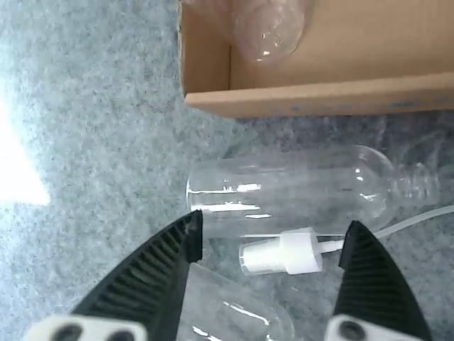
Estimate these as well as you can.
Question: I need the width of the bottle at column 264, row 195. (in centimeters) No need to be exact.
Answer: 5 cm

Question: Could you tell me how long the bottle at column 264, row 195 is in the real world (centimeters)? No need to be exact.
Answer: 14 cm

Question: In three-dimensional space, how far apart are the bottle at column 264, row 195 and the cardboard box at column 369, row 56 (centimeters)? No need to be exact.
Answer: 9 cm

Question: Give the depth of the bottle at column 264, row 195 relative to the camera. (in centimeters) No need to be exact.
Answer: 19 cm

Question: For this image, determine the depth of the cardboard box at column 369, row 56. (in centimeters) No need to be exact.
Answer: 17 cm

